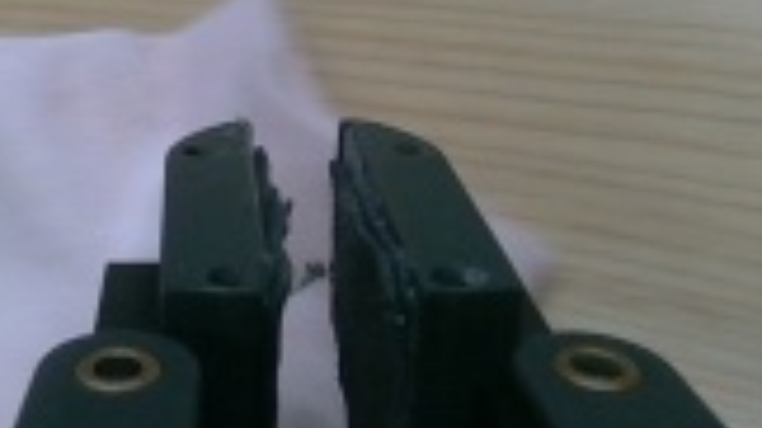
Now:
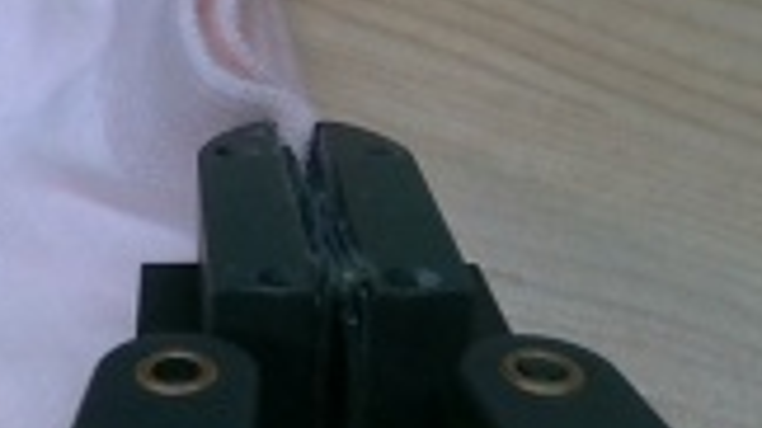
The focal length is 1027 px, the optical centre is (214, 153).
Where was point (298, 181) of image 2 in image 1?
on the gripper
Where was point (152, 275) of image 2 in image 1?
on the gripper
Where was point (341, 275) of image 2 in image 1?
on the gripper
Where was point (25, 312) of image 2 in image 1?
out of view
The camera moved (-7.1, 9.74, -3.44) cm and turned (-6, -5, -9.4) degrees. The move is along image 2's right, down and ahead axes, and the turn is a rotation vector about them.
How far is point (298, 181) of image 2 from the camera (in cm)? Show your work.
Match in image 1: it moves with the camera, so can't triangulate
Estimated depth ≈ 9.6 cm
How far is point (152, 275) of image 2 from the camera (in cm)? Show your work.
Match in image 1: it moves with the camera, so can't triangulate
Estimated depth ≈ 8.9 cm
